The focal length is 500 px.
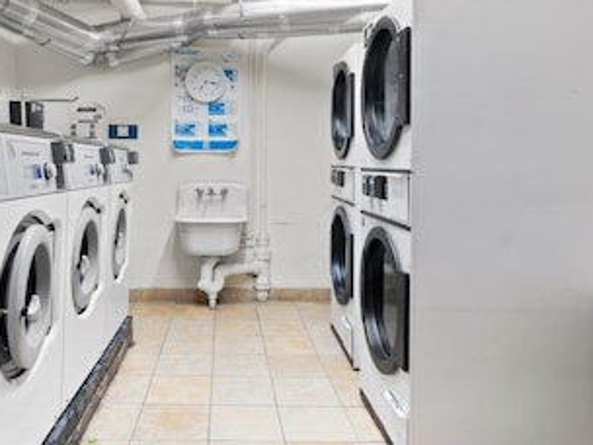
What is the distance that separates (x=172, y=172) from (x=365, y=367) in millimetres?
2148

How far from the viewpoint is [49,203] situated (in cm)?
151

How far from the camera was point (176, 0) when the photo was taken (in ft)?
11.5

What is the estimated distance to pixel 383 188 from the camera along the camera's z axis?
200cm

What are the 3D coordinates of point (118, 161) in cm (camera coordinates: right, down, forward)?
(-96, -34, 256)

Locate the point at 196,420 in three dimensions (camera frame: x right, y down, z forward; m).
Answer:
(-0.43, 0.81, 2.17)

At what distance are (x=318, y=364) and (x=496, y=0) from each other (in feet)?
6.51

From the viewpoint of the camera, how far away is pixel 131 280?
380 centimetres

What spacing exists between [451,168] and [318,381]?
138 cm

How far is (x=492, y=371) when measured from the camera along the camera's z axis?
1840mm

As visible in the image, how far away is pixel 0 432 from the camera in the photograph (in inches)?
49.8

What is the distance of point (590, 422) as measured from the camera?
1.91 m

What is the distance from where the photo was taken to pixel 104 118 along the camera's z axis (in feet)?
11.8

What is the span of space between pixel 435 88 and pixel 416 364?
0.93m

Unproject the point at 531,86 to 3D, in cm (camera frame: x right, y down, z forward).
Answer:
(79, -47, 171)

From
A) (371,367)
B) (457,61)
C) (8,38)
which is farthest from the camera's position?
(8,38)

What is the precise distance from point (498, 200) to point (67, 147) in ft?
4.91

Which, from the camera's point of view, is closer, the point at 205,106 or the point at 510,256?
the point at 510,256

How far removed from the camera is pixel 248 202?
3.84 metres

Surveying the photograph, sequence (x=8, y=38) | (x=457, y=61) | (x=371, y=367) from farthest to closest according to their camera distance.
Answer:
(x=8, y=38)
(x=371, y=367)
(x=457, y=61)

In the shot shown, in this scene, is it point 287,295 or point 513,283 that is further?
point 287,295

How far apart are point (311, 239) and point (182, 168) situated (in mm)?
1143
